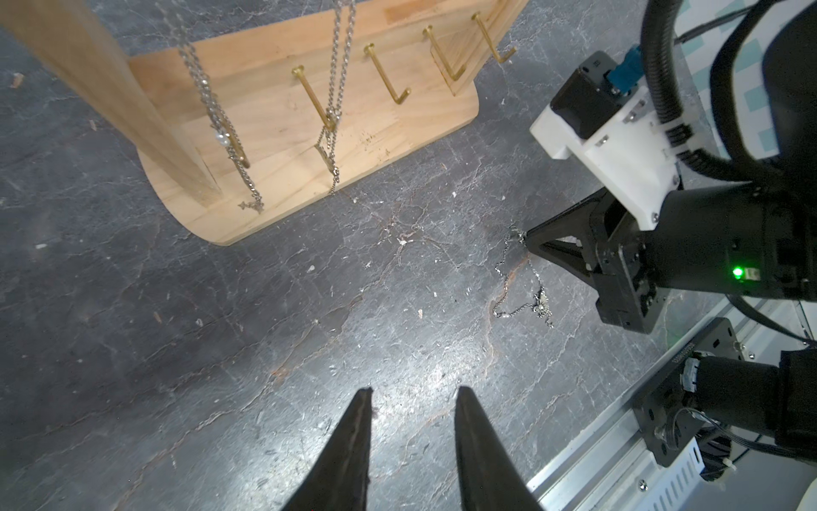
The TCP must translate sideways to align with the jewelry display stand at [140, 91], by 0.093 m to the left.
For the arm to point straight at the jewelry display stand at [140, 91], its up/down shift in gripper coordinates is 0.089 m up.
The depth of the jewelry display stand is 0.098 m.
